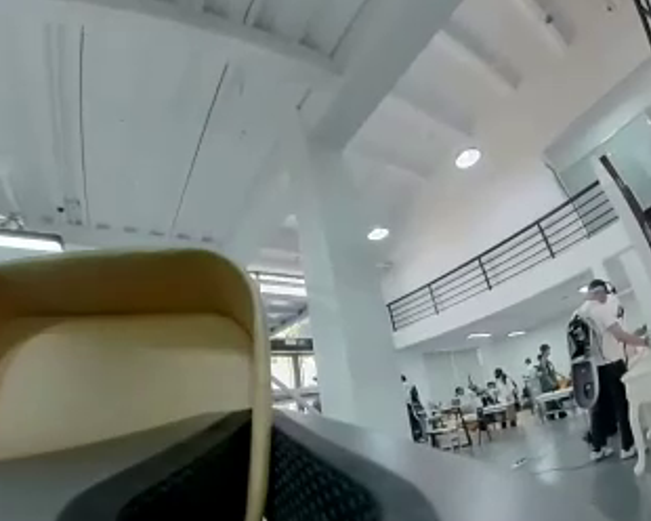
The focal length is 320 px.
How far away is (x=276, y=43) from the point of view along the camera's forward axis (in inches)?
51.97

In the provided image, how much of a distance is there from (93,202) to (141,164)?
0.650 m

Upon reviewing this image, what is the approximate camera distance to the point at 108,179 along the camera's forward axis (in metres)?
1.941

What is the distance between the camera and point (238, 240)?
2664 mm

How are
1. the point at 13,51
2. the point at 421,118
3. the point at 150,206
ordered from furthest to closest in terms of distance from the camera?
the point at 421,118, the point at 150,206, the point at 13,51

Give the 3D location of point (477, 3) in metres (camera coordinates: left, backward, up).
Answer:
(-2.488, -4.012, 3.859)

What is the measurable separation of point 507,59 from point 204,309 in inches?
271.86

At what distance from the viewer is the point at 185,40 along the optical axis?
111.5cm

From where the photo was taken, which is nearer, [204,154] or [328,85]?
[328,85]

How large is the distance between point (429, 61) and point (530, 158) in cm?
264.4

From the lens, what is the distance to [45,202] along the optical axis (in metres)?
1.945

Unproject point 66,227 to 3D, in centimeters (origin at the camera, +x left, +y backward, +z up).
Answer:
(228.1, -223.7, 30.1)

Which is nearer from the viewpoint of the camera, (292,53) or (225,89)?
(292,53)

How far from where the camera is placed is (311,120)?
1675 mm

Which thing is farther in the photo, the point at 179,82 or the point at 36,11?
the point at 179,82

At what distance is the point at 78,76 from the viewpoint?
1.236 m

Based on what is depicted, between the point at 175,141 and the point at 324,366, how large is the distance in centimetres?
163.4

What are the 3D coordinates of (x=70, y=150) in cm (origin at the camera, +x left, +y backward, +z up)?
(165.4, -161.8, 75.3)

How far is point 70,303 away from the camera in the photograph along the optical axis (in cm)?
13.1

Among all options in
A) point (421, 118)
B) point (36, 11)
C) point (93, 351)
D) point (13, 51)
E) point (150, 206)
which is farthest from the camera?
point (421, 118)

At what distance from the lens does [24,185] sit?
1.722 m

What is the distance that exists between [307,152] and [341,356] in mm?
1045

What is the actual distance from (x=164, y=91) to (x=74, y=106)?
56.3 centimetres
